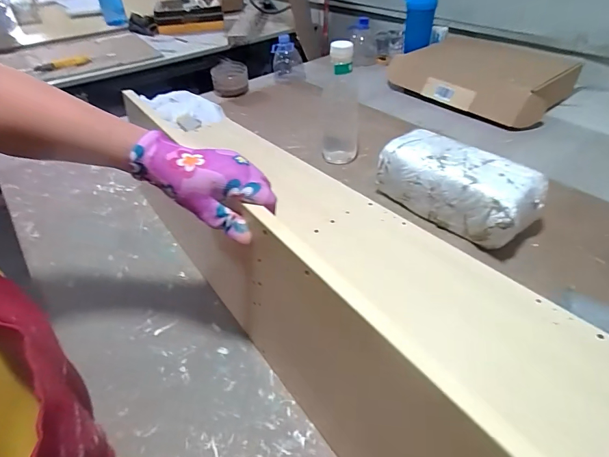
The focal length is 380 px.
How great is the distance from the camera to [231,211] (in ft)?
1.237

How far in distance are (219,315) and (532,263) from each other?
18.29 inches

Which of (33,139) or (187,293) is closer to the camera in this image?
(33,139)

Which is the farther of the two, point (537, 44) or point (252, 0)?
point (252, 0)

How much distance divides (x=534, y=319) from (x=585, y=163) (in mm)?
530

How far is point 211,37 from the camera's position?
6.067 ft

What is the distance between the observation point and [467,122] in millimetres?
953

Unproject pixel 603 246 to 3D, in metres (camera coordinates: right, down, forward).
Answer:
(0.464, 0.028, 0.591)

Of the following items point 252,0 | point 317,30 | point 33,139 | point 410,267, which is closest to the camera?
point 33,139

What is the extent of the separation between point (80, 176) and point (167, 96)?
1.311ft

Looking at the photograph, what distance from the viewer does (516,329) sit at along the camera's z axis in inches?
16.41

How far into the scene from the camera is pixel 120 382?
0.443 meters

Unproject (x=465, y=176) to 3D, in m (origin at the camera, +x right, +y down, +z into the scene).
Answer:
(0.244, -0.079, 0.576)

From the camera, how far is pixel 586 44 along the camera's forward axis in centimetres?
105.6

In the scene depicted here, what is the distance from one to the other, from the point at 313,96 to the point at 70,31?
203.3 centimetres

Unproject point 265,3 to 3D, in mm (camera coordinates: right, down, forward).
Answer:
(-236, -1351, 2280)

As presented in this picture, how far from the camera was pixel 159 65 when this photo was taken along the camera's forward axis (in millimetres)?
1785

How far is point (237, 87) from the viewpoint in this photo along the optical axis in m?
1.205

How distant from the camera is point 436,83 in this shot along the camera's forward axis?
1.011m

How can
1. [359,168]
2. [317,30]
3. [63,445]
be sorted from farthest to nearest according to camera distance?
1. [317,30]
2. [359,168]
3. [63,445]

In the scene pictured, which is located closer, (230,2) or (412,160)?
(412,160)

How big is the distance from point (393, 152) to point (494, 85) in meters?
0.465

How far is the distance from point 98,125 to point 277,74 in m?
0.997
